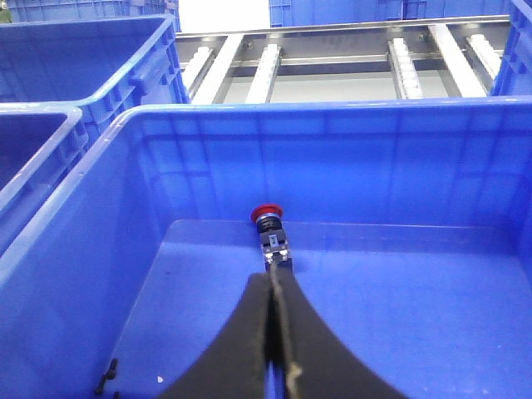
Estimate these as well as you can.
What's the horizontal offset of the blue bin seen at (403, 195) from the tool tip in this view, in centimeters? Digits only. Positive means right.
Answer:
15.1
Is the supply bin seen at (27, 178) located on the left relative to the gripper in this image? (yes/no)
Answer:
yes
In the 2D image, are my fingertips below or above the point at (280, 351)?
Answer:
above
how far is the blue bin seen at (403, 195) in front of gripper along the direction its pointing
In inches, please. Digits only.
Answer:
13.0
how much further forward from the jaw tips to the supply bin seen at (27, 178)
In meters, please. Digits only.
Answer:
0.239
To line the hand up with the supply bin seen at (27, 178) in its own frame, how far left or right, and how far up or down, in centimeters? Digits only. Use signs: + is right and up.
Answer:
[-21.0, -4.5]
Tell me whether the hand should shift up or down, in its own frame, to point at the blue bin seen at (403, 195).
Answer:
down
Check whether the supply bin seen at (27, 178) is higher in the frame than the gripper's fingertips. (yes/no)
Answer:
yes
